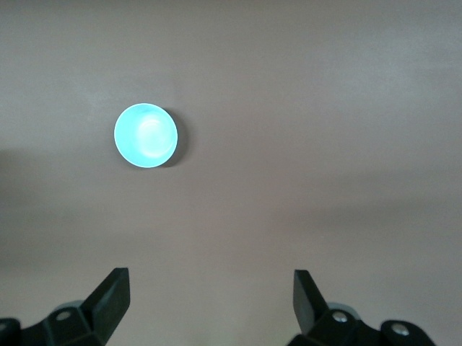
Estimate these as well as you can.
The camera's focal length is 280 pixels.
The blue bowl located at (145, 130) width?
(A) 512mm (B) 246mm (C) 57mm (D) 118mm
(D)

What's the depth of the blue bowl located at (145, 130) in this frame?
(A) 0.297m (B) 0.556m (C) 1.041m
(B)

